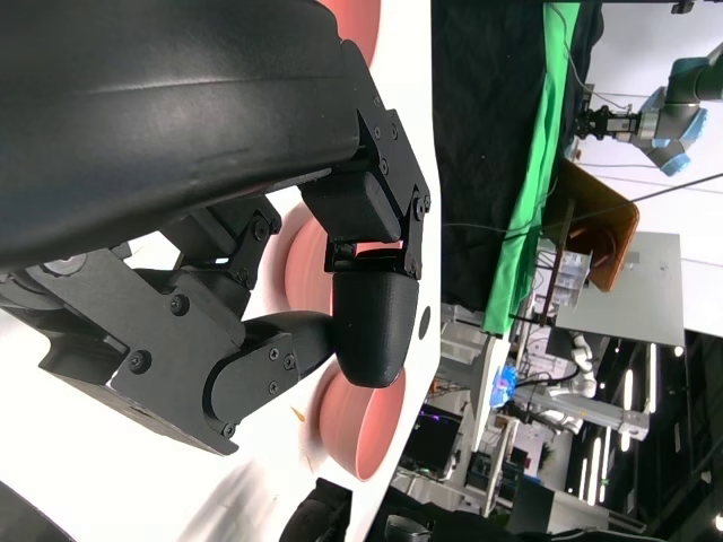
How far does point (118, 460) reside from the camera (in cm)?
23.9

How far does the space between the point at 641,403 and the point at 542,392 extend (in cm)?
216.4

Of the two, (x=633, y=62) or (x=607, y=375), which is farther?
(x=607, y=375)

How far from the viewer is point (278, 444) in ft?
1.310

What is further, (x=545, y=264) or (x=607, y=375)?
(x=607, y=375)

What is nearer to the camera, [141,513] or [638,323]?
[141,513]

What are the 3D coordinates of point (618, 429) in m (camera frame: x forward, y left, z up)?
(2.642, -1.494, -0.946)

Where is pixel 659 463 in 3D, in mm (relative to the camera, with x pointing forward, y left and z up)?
(4205, -2768, -1830)

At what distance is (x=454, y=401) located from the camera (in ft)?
10.126

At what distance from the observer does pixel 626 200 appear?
111.5cm

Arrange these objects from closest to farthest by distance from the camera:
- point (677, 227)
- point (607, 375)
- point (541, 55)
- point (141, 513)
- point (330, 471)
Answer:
point (141, 513) < point (330, 471) < point (541, 55) < point (677, 227) < point (607, 375)

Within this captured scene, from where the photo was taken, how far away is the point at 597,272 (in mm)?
1176

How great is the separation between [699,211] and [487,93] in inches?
70.16

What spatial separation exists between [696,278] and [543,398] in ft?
3.591

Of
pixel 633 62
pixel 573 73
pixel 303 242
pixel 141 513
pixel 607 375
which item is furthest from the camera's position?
pixel 607 375

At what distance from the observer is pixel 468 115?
36.71 inches

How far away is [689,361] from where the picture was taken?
166.34 inches

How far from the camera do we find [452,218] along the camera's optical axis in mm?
1051

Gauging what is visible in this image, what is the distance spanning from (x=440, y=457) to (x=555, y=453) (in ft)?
8.404

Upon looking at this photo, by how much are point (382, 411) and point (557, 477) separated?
454.9cm

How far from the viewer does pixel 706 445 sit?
3.763m

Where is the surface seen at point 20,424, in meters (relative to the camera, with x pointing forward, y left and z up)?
(0.188, 0.147, -0.065)

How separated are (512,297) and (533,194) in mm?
281
